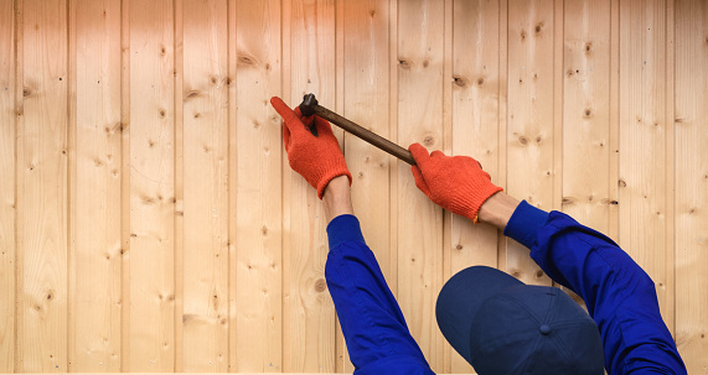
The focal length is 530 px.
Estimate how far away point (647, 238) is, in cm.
95.4
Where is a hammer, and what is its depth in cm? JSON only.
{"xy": [352, 129], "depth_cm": 89.5}
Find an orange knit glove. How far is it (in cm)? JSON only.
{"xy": [311, 147], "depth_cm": 89.3}
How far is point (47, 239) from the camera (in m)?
0.944
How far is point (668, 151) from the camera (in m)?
0.954
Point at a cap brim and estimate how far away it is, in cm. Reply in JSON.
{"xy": [468, 302], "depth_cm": 74.1}
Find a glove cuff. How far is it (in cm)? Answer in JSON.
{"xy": [476, 201], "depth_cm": 89.1}
